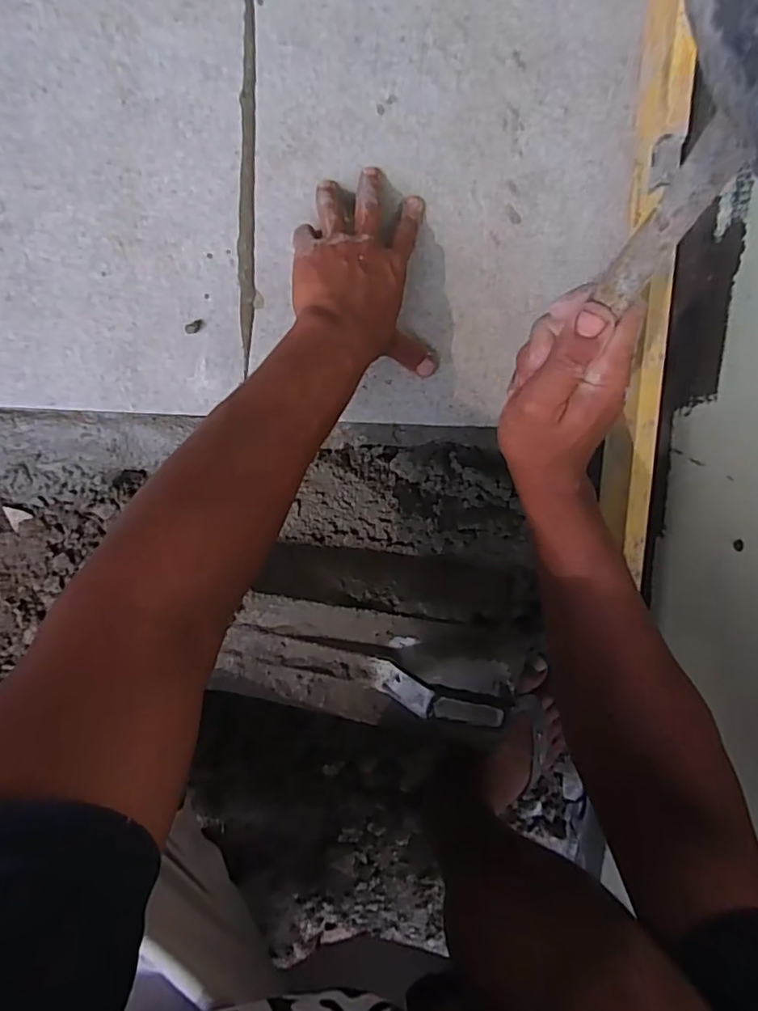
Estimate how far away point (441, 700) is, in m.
0.474
